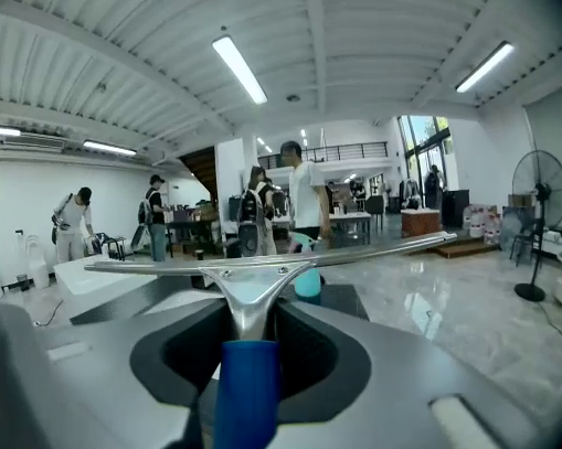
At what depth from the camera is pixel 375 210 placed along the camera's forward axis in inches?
135.78

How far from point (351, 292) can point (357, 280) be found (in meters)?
1.896

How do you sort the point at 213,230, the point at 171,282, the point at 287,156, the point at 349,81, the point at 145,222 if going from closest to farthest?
the point at 171,282 → the point at 287,156 → the point at 349,81 → the point at 145,222 → the point at 213,230

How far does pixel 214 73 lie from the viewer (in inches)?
65.49

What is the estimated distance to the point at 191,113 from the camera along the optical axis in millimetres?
2495

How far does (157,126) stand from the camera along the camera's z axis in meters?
2.592

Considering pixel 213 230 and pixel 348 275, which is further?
pixel 213 230

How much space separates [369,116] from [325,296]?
3637 millimetres

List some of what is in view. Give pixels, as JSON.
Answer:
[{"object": "blue handle", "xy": [245, 395]}, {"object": "blade", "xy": [264, 262]}]

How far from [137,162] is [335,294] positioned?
568.5 centimetres

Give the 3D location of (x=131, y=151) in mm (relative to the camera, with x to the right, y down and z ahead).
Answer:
(-3375, -1705, 2732)

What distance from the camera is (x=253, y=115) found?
9.885 feet

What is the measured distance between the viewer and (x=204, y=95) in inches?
82.25

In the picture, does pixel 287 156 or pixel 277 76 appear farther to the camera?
pixel 277 76

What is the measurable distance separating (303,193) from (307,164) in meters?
0.279

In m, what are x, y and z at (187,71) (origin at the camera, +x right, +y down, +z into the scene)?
(-1.142, -2.021, 1.473)

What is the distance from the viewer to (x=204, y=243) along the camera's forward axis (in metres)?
3.755

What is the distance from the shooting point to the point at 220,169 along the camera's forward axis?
377.6 centimetres
